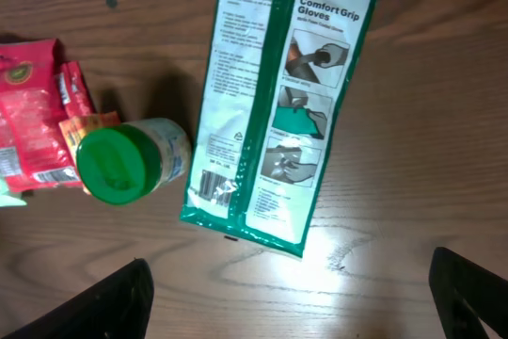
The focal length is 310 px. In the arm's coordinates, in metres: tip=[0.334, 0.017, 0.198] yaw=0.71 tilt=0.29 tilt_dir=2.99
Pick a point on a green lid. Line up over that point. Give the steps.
Green lid: pixel (118, 152)
Where the gripper would land: (324, 162)
Gap right in the picture ≈ -0.159 m
Gap up in the picture ≈ 0.016 m
Picture right, in the arm's axes = (cos(yaw), sin(yaw)) = (cos(0.71), sin(0.71)) = (0.758, 0.652)
Picture up, in the arm's axes = (-sin(yaw), cos(yaw)) = (-0.652, 0.758)
Move = gap right · picture right + gap up · picture up = -0.159 · (0.758, 0.652) + 0.016 · (-0.652, 0.758) = (-0.131, -0.092) m
Target = tip + move = (0.334, 0.017) + (-0.131, -0.092) = (0.203, -0.075) m
Length of the move = √((-0.131)² + (-0.092)²) = 0.160 m
Lined up already (within 0.02 m)? 0.160 ≥ 0.02, so no
